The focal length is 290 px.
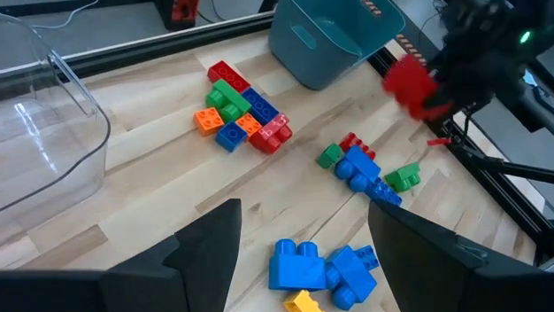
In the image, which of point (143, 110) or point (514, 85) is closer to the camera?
point (514, 85)

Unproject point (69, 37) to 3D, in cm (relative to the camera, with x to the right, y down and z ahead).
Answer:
(-97.5, -55.5, 135.0)

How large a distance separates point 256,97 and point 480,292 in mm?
433

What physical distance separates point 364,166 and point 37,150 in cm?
44.2

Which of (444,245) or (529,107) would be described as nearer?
(444,245)

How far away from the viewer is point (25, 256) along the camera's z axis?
275 millimetres

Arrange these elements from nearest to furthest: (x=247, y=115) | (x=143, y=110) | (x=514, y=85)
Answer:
(x=514, y=85) → (x=143, y=110) → (x=247, y=115)

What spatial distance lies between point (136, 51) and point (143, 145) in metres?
0.151

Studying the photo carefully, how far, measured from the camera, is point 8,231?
0.914 feet

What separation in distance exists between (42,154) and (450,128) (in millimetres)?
757

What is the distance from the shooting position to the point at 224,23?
0.528 meters

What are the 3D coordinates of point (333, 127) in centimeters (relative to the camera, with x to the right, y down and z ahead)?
(10.5, -5.4, 53.6)

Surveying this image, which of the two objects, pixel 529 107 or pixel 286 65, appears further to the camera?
pixel 529 107

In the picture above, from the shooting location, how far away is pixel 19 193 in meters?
0.296

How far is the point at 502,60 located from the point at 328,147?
24.6cm

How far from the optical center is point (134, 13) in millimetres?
1579

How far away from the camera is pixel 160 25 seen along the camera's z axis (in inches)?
63.42

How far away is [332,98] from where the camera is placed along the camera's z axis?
0.573m

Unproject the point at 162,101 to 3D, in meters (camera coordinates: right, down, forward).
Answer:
(-0.166, -0.078, 0.416)

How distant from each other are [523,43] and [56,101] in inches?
22.33

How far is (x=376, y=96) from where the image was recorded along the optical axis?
640 mm

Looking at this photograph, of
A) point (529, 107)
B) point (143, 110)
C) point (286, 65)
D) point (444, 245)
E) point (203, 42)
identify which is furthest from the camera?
point (529, 107)

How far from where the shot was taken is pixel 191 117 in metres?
0.423
